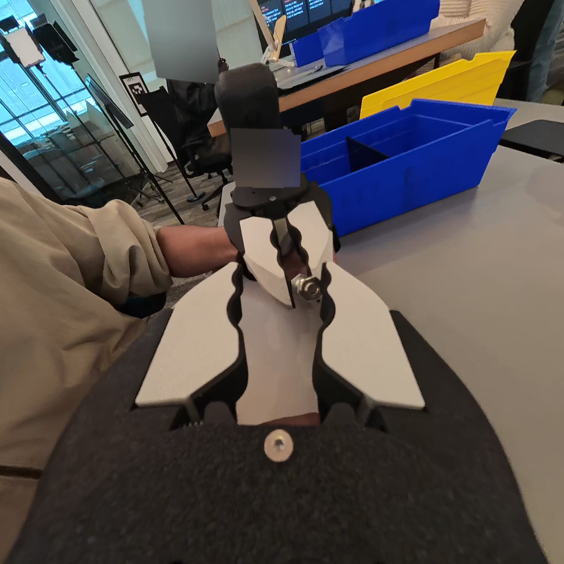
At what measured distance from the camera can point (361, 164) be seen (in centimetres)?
44.9

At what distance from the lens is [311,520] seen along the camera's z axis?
0.040 metres

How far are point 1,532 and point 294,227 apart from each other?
15.01 inches

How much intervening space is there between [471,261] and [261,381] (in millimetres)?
284

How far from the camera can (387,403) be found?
0.061 meters

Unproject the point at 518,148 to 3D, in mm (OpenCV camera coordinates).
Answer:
(437, -247, 436)

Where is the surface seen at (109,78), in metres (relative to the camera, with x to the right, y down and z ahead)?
(-2.614, -3.082, 3.591)

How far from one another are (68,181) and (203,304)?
479.4 cm

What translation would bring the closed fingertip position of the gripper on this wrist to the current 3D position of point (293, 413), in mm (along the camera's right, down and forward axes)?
(12, 133, 79)

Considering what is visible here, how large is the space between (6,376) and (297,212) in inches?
13.41

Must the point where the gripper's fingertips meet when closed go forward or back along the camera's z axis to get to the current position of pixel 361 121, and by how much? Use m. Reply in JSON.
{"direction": "forward", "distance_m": 0.310}

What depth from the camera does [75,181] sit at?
3.504 metres

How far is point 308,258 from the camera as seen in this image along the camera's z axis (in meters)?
0.167

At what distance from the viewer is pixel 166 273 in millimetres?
434

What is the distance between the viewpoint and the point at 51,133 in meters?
3.392

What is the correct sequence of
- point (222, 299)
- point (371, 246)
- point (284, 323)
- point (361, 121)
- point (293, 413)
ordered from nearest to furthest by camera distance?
point (222, 299)
point (293, 413)
point (284, 323)
point (371, 246)
point (361, 121)

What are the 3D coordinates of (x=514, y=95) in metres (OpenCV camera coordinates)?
(1.003, -0.802, 1.019)

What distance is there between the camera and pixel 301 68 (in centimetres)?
115.9

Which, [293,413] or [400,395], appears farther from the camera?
[293,413]

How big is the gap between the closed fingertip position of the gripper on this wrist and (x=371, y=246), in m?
0.253

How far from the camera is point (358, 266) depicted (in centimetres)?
33.2

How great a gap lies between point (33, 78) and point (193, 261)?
4.995 metres

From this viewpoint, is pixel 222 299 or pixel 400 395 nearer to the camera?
pixel 400 395

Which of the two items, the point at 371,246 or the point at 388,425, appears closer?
the point at 388,425

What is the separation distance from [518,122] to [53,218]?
85.5cm

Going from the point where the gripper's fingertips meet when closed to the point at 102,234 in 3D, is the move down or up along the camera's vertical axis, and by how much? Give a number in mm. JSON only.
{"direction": "up", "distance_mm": 62}

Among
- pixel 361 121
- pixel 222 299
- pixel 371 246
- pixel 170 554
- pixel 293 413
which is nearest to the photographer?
pixel 170 554
